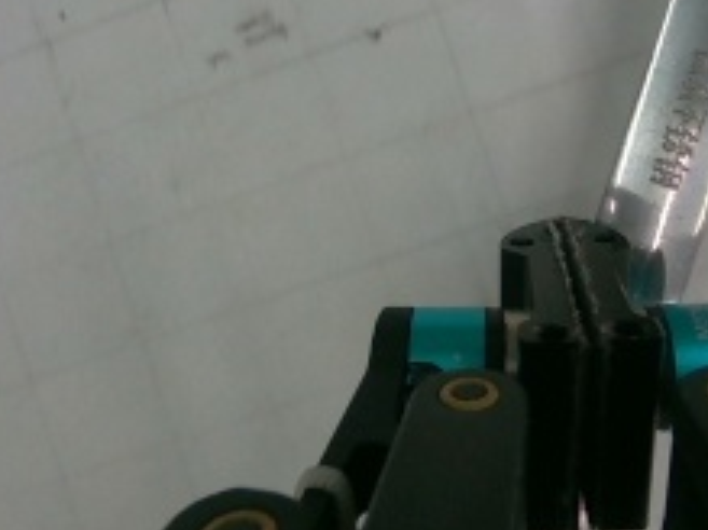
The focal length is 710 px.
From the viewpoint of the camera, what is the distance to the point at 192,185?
136 mm

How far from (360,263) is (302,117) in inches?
1.12

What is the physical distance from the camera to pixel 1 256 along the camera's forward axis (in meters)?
0.147

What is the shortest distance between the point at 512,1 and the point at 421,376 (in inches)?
2.99

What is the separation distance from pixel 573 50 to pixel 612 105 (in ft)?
0.039

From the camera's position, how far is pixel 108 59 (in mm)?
140

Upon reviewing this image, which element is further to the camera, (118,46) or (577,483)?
(118,46)

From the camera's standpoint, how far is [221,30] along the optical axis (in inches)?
5.27

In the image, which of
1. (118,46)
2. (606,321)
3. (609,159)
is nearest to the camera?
(606,321)

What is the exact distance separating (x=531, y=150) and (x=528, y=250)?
0.128 ft

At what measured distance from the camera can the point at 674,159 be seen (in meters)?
0.113

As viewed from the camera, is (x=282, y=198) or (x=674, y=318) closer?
(x=674, y=318)

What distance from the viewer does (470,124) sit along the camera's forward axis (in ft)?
0.402

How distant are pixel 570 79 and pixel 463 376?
2.78 inches

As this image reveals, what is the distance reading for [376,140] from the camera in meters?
0.127

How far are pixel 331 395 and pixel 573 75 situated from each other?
0.235 feet

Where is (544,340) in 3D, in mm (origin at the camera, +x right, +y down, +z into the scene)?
(19, 8, 69)

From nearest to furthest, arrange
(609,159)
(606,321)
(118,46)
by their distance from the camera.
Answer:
(606,321) < (609,159) < (118,46)

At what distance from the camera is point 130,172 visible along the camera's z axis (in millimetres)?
140

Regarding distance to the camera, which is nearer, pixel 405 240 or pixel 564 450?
pixel 564 450

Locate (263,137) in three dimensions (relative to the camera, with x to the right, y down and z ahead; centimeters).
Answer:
(-1.6, -2.3, 13.3)

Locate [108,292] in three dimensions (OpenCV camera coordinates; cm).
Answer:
(-4.5, 0.5, 14.2)

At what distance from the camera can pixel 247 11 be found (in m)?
0.133
